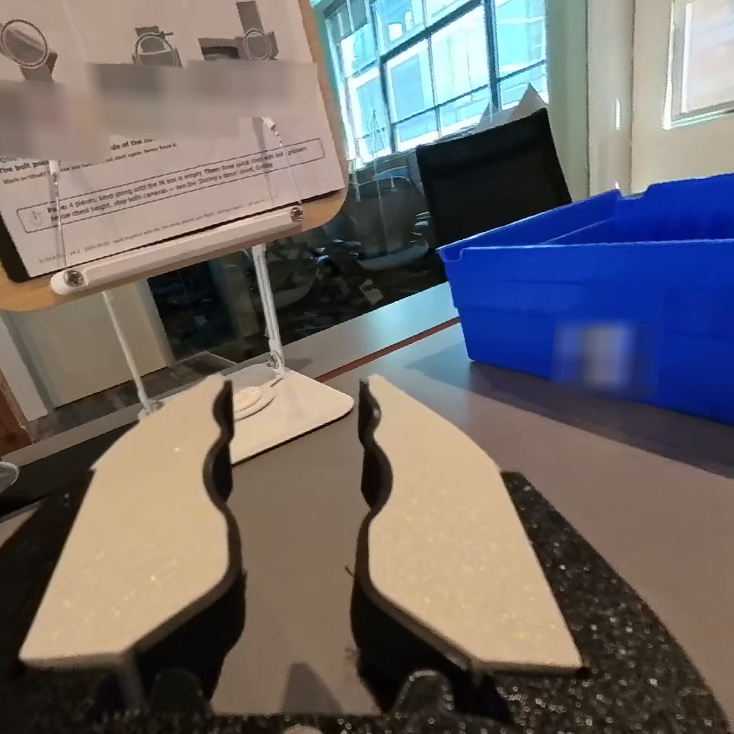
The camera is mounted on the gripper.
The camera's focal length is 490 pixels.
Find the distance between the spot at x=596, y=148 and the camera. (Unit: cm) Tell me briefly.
The spot at x=596, y=148 lies at roughly 421.8 cm from the camera.
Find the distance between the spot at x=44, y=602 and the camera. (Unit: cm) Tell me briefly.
The spot at x=44, y=602 lies at roughly 5.9 cm from the camera.
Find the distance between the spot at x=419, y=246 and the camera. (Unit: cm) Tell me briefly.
The spot at x=419, y=246 lies at roughly 353.0 cm from the camera.
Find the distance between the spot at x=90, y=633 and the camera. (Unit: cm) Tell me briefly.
The spot at x=90, y=633 lies at roughly 5.7 cm from the camera.
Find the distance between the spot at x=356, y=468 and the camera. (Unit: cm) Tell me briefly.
The spot at x=356, y=468 lies at roughly 32.4 cm from the camera.
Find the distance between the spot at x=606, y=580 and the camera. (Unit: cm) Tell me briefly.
The spot at x=606, y=580 lies at roughly 7.6 cm from the camera.
